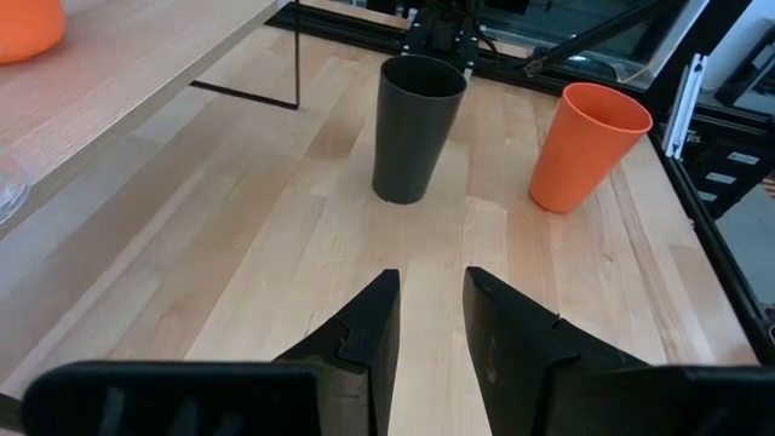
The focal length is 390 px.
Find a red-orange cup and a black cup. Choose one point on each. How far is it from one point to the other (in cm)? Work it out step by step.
Red-orange cup: at (593, 132), depth ≈ 35.5 cm
Black cup: at (420, 82), depth ≈ 37.6 cm
Offset across the image ≈ 16.5 cm
Depth offset = 37.6 − 35.5 = 2.1 cm
Straight-line distance = √(offset across the image² + depth offset²) = √(16.5² + 2.1²) = 16.6 cm
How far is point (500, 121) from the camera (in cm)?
57.0
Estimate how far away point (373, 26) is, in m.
0.693
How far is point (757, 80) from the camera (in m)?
2.764
